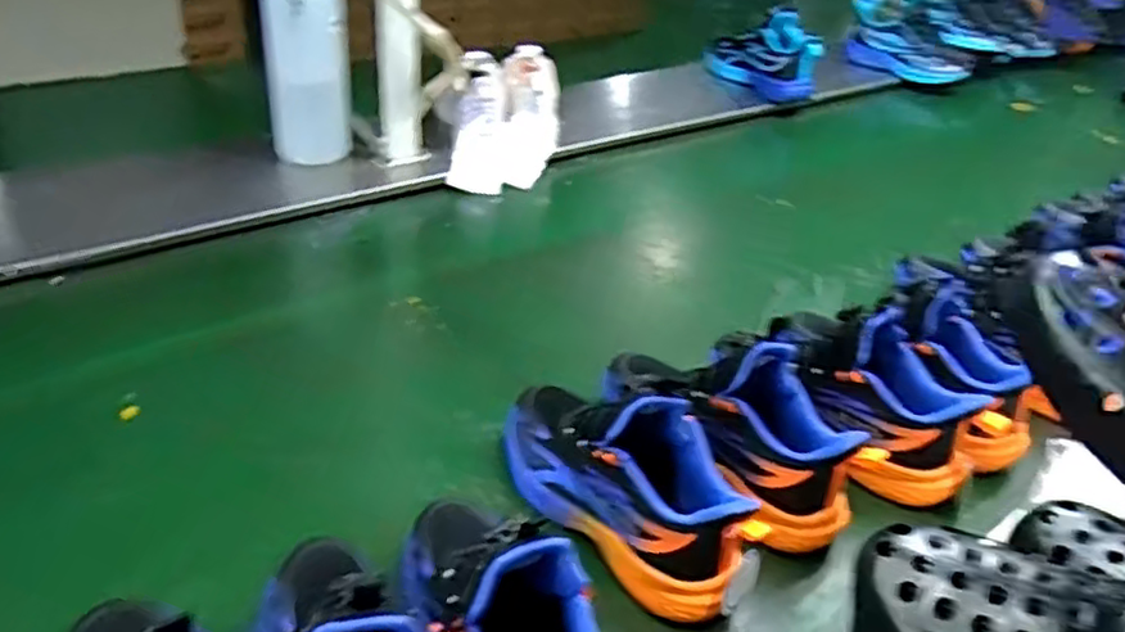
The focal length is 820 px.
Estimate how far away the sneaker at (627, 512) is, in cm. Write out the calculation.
Opposite edges: (512, 406), (733, 605)
Real size across the line of sight ~ 22.7 cm
Size in pixels = sqrt((733 - 512)**2 + (605 - 406)**2) = 297 px
Depth = focal length * real size / size in pixels = 820 * 22.7 / 297 = 62.7 cm
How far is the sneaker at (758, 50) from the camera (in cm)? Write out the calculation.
Opposite edges: (705, 53), (823, 53)
Real size across the line of sight ~ 23.2 cm
Size in pixels = 823 - 705 = 118 px
Depth = focal length * real size / size in pixels = 820 * 23.2 / 118 = 161.2 cm
